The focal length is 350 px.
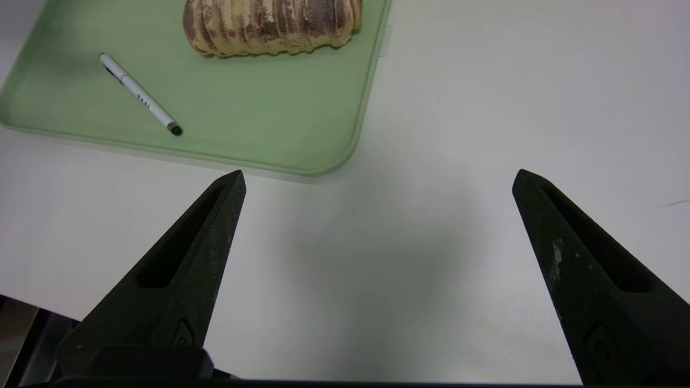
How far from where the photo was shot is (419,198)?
0.236m

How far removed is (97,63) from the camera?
34.6 centimetres

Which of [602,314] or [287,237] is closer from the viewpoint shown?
[602,314]

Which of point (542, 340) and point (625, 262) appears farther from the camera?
point (542, 340)

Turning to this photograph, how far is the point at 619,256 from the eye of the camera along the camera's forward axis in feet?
0.249

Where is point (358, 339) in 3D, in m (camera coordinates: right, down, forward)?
(0.006, 0.090, 0.219)

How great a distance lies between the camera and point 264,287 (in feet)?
0.798

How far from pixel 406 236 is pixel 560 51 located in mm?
169

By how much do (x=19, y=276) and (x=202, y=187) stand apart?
0.602ft

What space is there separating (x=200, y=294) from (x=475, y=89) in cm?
23.0

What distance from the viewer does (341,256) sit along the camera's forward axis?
23.7cm

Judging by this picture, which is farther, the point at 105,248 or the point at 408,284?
the point at 105,248

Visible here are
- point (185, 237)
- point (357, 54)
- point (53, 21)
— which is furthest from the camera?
point (53, 21)

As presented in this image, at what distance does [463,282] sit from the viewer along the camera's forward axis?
215mm

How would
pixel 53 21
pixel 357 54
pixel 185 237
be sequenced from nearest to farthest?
1. pixel 185 237
2. pixel 357 54
3. pixel 53 21

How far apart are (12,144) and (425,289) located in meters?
0.417

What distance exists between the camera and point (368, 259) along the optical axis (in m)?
0.232

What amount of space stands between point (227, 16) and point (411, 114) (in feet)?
0.531

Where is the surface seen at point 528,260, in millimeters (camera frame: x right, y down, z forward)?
(109, 39, 210)

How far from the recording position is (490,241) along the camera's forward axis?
21.8 cm

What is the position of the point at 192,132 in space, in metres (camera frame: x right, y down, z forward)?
(-0.131, -0.053, 0.294)

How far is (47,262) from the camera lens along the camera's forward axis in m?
0.294

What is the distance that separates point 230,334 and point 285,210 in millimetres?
93
